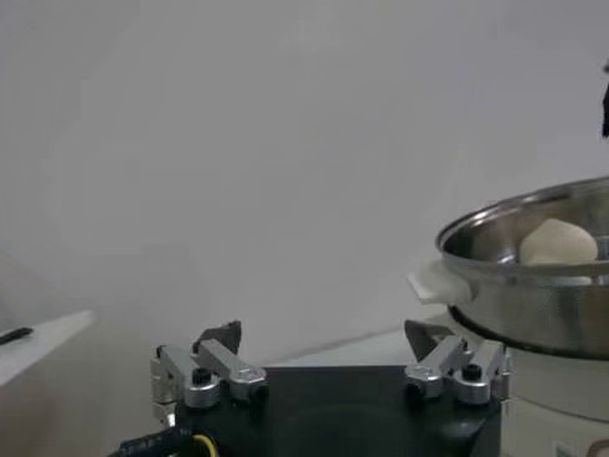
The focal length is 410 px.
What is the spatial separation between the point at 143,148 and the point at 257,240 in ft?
0.817

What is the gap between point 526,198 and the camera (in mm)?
506

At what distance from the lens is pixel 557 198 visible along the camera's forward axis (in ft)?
1.638

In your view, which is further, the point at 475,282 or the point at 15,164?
the point at 15,164

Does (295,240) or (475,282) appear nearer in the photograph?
(475,282)

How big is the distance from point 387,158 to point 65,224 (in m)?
0.575

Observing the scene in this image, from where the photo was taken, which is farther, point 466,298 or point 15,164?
point 15,164

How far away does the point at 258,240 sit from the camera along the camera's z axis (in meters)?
0.720

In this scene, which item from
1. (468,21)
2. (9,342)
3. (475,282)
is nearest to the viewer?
(475,282)

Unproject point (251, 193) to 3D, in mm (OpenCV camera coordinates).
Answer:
(-92, -61, 706)

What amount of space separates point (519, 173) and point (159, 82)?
0.628 m

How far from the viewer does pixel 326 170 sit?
70.2 centimetres

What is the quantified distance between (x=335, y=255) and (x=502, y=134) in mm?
351

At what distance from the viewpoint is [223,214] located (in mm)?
712

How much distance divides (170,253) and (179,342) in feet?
0.550

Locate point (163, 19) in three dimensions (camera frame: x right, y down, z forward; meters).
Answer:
(-0.231, -0.340, 0.662)

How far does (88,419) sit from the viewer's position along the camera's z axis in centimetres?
78.4

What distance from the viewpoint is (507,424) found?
1.224ft

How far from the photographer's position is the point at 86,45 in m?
0.665

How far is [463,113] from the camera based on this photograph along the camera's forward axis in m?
0.687

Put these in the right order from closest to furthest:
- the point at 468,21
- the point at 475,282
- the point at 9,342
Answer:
the point at 475,282 → the point at 9,342 → the point at 468,21

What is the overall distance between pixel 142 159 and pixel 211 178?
122 mm

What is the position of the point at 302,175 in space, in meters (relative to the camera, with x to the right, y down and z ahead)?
(-0.005, -0.090, 0.703)
